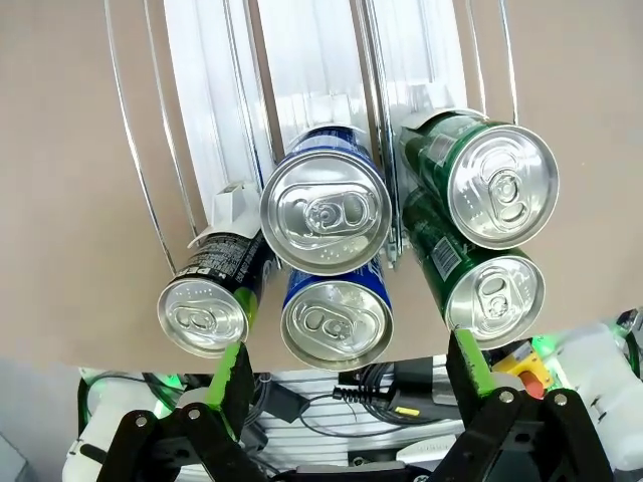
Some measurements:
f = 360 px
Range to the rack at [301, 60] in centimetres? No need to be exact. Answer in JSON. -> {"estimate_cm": 24}
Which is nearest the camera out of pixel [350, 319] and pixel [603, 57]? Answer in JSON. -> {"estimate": "pixel [350, 319]"}
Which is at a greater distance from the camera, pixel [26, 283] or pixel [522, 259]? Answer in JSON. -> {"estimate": "pixel [26, 283]"}
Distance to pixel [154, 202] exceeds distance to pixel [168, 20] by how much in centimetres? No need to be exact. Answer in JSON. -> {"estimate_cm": 7}
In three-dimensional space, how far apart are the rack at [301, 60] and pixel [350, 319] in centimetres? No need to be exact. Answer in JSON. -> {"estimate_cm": 18}
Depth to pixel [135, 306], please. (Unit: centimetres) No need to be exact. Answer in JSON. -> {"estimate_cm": 34}
